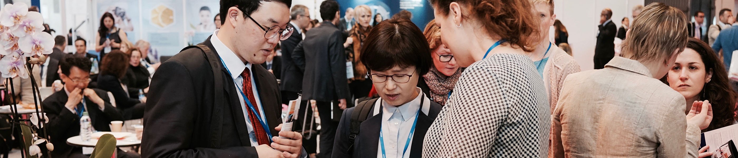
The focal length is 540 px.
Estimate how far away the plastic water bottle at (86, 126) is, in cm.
393.4
